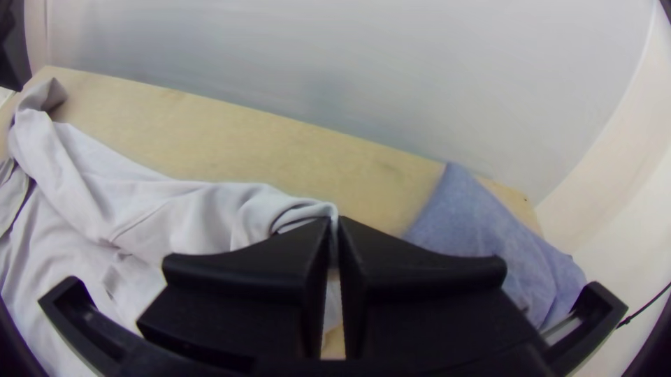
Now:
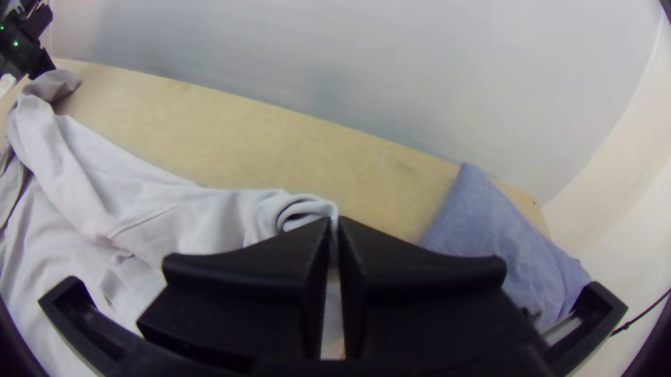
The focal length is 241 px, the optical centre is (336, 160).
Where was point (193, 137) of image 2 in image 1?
[187, 144]
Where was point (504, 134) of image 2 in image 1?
[493, 133]
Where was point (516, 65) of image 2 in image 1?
[502, 65]
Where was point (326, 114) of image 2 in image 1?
[316, 118]
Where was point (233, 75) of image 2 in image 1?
[225, 82]
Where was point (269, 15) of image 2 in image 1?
[258, 24]
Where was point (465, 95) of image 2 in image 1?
[451, 96]
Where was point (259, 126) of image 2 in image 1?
[249, 131]
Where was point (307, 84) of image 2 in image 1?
[296, 90]
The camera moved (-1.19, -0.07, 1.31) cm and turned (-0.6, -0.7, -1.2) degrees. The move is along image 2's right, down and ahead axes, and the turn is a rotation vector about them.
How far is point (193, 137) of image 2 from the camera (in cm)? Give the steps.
Match in image 1: (187, 144)
Lens distortion: too large to triangulate
Depth by eye ≈ 21.2 cm
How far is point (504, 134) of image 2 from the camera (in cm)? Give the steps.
Match in image 1: (493, 133)
Lens distortion: too large to triangulate
Depth by eye ≈ 40.3 cm
